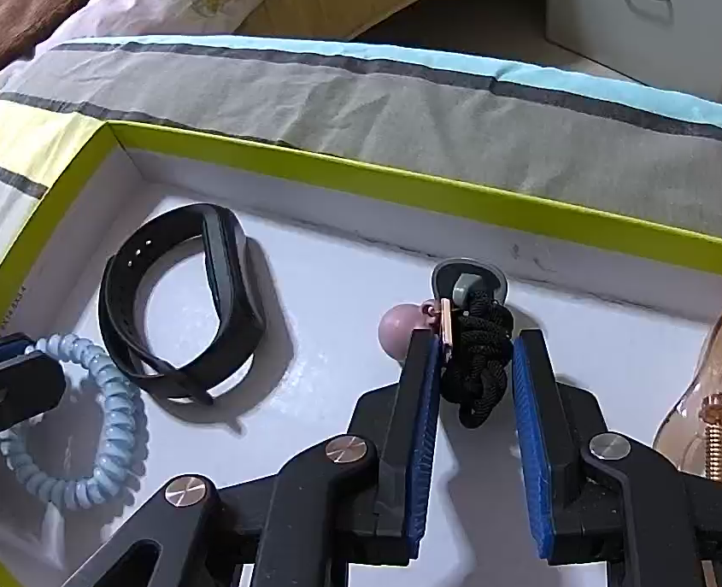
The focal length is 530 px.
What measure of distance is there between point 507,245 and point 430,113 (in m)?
0.074

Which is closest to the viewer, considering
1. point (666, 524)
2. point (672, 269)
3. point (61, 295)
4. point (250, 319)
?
point (666, 524)

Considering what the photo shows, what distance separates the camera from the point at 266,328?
15.6 centimetres

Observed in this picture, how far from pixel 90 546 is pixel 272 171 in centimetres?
13.3

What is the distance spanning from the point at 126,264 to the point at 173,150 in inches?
1.66

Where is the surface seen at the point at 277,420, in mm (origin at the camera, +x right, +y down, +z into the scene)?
(-24, 35, 143)

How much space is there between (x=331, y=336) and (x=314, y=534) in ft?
0.281

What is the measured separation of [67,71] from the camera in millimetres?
278

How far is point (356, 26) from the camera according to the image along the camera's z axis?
0.652 meters

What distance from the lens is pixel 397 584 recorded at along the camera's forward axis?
11.6cm

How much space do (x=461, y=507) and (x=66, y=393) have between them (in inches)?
5.28

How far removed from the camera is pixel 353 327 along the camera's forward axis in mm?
150

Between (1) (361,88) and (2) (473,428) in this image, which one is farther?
(1) (361,88)

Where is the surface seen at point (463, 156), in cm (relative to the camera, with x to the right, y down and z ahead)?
(3.4, -4.6, 17.3)

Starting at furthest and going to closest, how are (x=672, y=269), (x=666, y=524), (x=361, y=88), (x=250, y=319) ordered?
(x=361, y=88) > (x=250, y=319) > (x=672, y=269) > (x=666, y=524)

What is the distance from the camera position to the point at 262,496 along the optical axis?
80 mm

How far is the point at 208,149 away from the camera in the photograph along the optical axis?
0.536 ft

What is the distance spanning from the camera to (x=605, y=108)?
167 millimetres

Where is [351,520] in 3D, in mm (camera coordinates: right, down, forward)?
(-3, 34, 74)

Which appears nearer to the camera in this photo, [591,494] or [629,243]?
[591,494]

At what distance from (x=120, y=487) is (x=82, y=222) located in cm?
9.8

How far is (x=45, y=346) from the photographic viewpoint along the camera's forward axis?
0.153 metres

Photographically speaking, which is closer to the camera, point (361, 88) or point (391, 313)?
point (391, 313)
